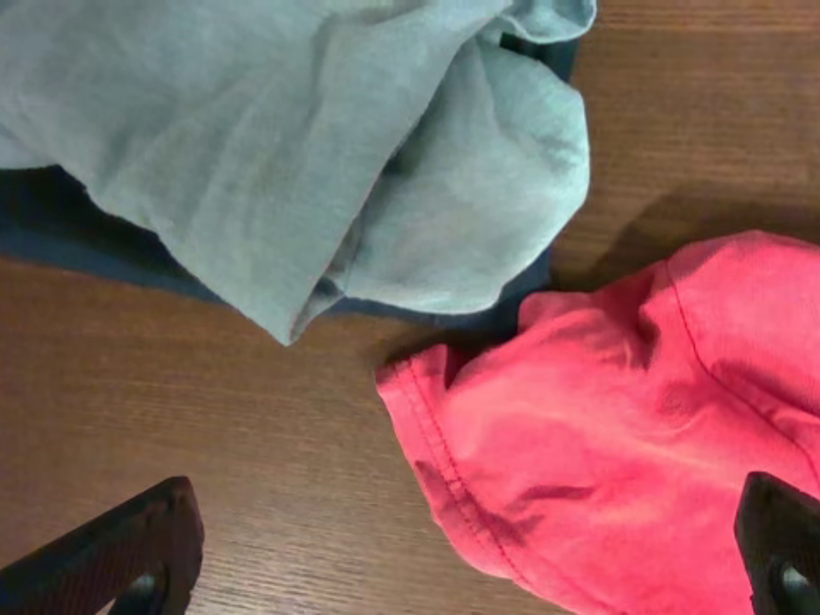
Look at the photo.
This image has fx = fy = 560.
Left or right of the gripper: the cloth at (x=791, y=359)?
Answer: right
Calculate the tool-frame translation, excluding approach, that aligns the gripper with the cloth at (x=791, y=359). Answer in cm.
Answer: right by 10.3; down by 2.0
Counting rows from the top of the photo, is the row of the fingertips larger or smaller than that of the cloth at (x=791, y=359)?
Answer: larger
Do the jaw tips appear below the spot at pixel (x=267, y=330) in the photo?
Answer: yes
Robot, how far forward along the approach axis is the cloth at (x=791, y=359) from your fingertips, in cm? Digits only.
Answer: 8.1
